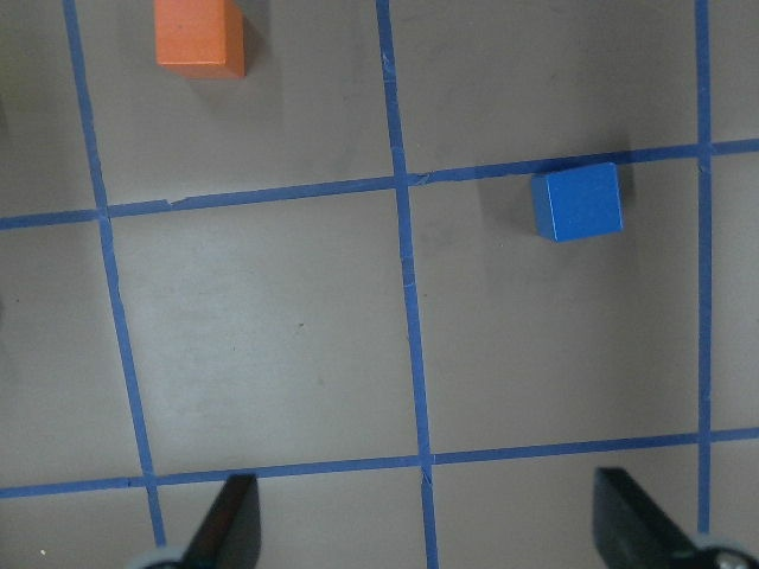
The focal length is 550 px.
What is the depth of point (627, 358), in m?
0.456
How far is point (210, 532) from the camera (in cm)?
11.5
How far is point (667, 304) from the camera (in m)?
0.447
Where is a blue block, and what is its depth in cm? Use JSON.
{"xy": [575, 202], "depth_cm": 38.7}
